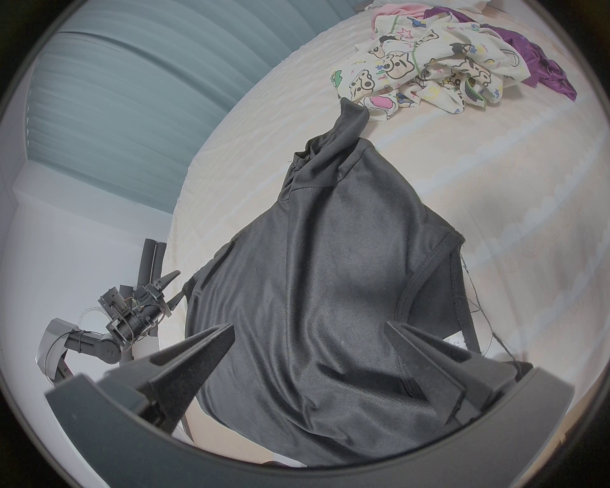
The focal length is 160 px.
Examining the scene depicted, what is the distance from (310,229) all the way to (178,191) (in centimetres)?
232.4

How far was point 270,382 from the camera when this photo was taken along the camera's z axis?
0.561 ft

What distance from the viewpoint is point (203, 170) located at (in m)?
0.675

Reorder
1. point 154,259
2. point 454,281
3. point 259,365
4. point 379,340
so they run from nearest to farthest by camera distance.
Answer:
1. point 454,281
2. point 379,340
3. point 259,365
4. point 154,259

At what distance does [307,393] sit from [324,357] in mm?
50

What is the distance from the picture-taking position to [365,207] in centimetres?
15.8

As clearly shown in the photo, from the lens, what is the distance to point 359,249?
0.504ft

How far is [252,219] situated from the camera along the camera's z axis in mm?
281

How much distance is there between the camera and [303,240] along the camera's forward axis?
17.7 centimetres

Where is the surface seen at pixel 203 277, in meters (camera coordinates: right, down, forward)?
(-0.228, 0.074, 0.333)

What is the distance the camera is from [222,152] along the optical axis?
1.801 ft

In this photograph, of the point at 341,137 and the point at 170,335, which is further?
the point at 170,335

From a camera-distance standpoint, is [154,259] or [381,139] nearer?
[381,139]

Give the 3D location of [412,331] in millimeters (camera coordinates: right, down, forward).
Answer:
(58, 46, 72)

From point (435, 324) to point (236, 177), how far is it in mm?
451

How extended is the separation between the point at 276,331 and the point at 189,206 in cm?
71.1

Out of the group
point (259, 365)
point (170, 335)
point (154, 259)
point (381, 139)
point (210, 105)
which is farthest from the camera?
point (154, 259)

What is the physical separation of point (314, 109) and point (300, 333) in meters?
0.372

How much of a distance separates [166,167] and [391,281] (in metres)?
2.188

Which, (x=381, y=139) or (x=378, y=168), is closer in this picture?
(x=378, y=168)

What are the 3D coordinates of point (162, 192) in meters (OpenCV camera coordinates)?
(-1.801, -0.664, 1.625)

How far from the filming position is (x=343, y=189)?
18.0 cm

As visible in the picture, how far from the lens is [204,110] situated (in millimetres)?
970
